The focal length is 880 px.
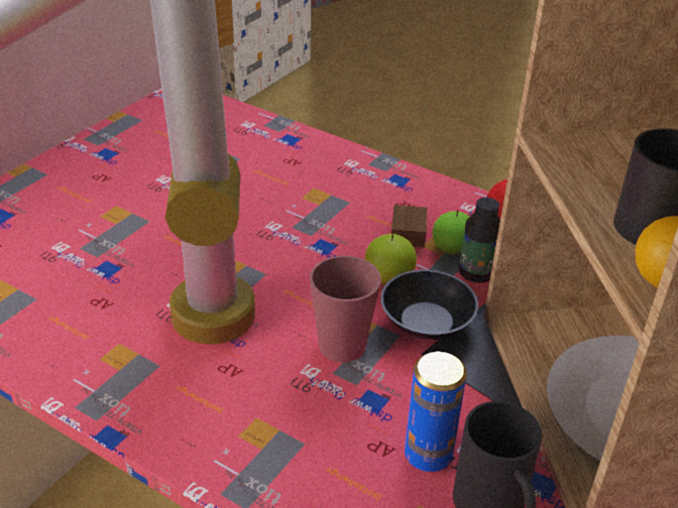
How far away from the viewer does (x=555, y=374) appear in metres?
1.019

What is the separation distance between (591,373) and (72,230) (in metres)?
0.734

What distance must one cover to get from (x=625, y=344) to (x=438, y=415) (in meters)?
0.311

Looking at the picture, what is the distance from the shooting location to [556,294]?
112.0 centimetres

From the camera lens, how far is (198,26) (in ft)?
2.815

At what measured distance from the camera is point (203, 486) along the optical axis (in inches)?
36.32

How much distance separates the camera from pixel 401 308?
1136 millimetres

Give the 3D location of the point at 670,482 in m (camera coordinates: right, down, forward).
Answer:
(0.314, 0.216, 0.831)

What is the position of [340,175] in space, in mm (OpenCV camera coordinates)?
(3, -123, 1395)

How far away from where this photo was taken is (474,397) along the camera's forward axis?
103.1 centimetres

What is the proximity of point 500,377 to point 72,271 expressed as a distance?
581 millimetres

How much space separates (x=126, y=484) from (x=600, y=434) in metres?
1.103

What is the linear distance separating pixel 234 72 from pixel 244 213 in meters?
1.700

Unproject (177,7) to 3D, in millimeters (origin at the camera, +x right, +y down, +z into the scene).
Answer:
(-153, -234, 841)

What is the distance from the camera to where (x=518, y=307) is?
3.687 ft

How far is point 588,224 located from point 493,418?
0.220m

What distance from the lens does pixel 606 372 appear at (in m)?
1.042

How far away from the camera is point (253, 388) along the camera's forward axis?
103.3 centimetres
